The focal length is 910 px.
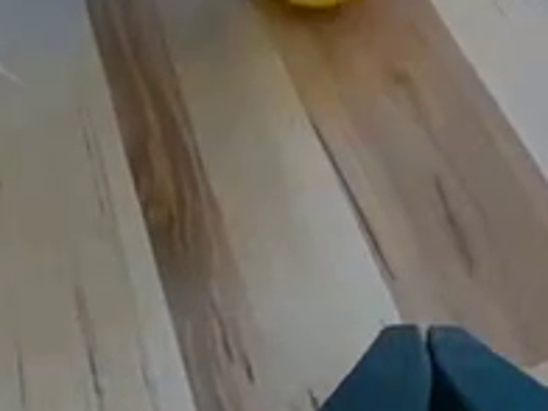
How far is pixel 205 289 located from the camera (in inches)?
7.65

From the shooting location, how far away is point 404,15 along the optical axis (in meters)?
0.243

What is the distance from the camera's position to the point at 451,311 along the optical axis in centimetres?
18.4

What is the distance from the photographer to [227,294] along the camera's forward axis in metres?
0.193

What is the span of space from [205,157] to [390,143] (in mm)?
44

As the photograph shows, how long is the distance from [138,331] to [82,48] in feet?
0.303

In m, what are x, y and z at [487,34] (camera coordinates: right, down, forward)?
(0.056, -0.045, 0.235)

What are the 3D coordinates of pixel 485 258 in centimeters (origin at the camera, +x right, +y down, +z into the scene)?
(4.5, 1.1, 19.1)

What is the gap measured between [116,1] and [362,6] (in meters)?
0.069

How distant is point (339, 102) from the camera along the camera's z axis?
225 mm

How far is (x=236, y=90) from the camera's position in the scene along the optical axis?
0.760 feet

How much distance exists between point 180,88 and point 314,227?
58 mm

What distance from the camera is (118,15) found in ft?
0.837

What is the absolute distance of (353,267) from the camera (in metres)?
0.194

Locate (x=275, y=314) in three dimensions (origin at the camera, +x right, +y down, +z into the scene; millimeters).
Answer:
(1, 22, 189)

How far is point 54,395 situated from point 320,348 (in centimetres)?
5.3

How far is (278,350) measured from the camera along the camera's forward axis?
0.183 m
